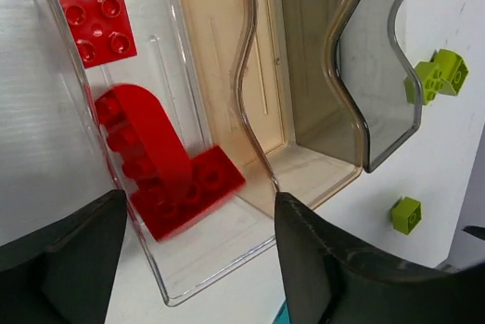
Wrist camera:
The smoky bin located at x=358, y=44 sideways from the fingers: how far (cm)?

right 12.2 centimeters

In order to align with the tan bin located at x=247, y=71, should the arm translate left or right?

right

how far is the tan bin located at x=247, y=71 in front of gripper along the direction its pointing
Answer in cm.

12.3 centimeters

In the approach direction, what's the distance between the fingertips and the smoky bin located at x=358, y=44 (cm)?

17.5 centimeters

